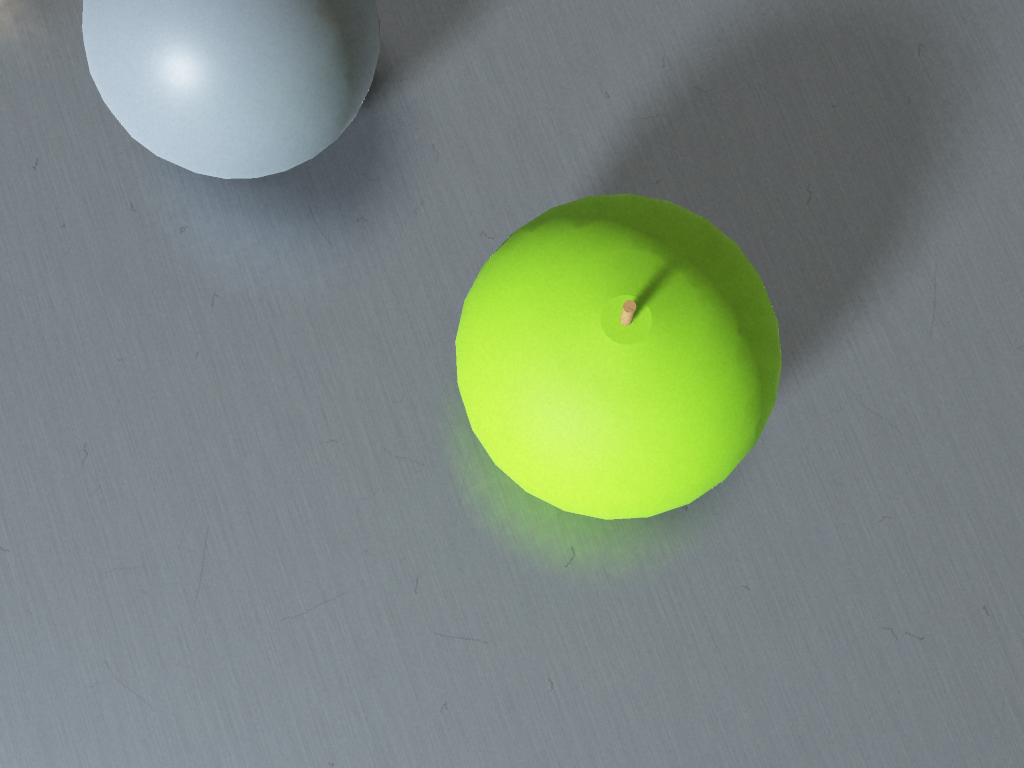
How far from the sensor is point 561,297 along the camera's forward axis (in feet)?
0.99

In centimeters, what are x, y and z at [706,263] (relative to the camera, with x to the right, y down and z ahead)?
(3.9, -2.4, 30.7)

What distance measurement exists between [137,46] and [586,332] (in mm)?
113

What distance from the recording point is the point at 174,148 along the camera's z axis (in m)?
0.33

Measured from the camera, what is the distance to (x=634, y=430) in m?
0.30

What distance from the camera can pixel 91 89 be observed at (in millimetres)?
380

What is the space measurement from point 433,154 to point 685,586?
4.80 inches

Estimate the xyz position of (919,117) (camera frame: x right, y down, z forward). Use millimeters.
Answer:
(101, -66, 376)

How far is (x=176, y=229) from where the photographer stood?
0.37 meters

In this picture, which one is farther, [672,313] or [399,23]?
[399,23]

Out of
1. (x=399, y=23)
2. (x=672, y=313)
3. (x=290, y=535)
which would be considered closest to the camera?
(x=672, y=313)

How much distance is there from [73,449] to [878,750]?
20.0 centimetres

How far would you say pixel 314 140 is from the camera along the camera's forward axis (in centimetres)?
34.0

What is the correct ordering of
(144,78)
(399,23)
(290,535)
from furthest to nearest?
1. (399,23)
2. (290,535)
3. (144,78)

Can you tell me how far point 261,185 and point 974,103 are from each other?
0.18 metres

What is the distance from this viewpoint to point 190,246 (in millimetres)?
371

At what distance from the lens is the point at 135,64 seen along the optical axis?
0.32 meters

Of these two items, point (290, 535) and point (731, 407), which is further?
point (290, 535)

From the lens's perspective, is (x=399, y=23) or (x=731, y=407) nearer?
(x=731, y=407)

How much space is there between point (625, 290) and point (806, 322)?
81mm

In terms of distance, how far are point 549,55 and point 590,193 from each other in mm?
38

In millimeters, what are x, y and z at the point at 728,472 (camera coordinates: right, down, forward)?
(46, 19, 319)

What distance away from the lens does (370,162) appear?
14.77 inches
